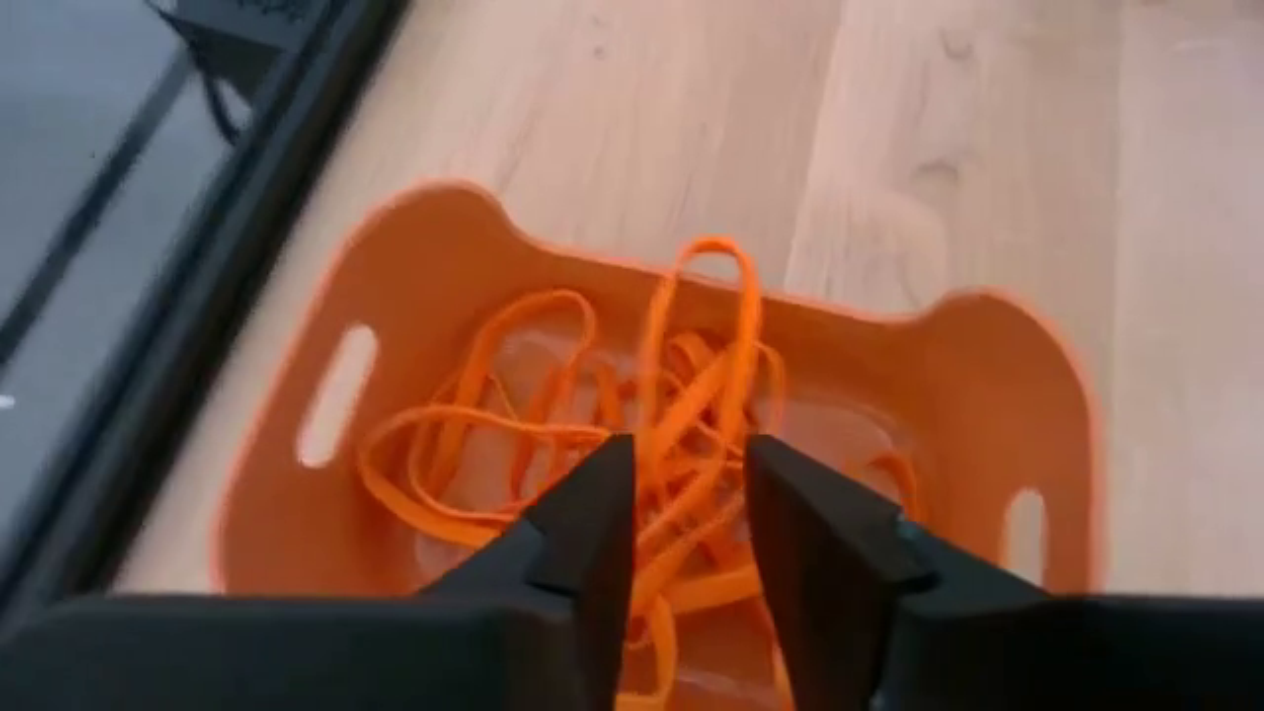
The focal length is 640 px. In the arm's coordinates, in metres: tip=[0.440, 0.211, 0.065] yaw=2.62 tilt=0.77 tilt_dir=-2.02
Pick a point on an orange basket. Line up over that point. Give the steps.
Orange basket: pixel (945, 384)
Where the gripper would land: (695, 512)
Offset right in the image ≈ 0.061 m
Offset up in the image ≈ 0.029 m
Image right, in the arm's axes = (cos(yaw), sin(yaw)) = (cos(2.62), sin(2.62)) = (-0.867, 0.498)
Image up, in the arm's axes = (-sin(yaw), cos(yaw)) = (-0.498, -0.867)
Move = offset right × image right + offset up × image up = 0.061 × (-0.867, 0.498) + 0.029 × (-0.498, -0.867) = (-0.067, 0.005) m
Target = tip + move = (0.440, 0.211) + (-0.067, 0.005) = (0.373, 0.216) m
Distance to move = √((-0.067)² + 0.005²) = 0.067 m
Lined up before moving (within 0.02 m)? 0.067 ≥ 0.02, so no
